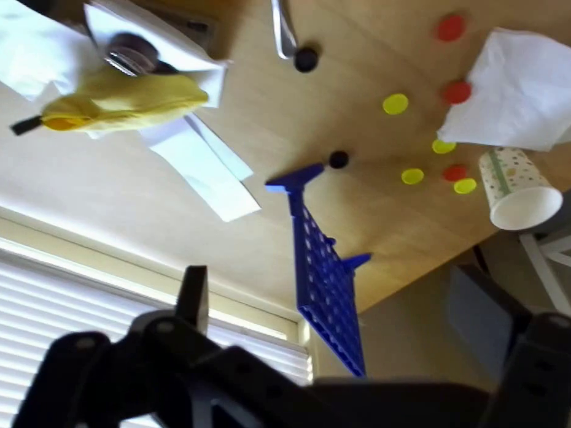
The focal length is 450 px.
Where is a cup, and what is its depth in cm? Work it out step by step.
Location: (517, 183)
Endpoints: (513, 148), (530, 228)
Apparent size = √((530 - 513)² + (228 - 148)²) = 82 px
True size ≈ 11.7 cm
Depth = focal length × true size / apparent size = 450 × 11.7 / 82 = 64.2 cm
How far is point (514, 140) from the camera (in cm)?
65.3
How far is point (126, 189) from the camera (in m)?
0.774
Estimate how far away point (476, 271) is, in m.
0.146
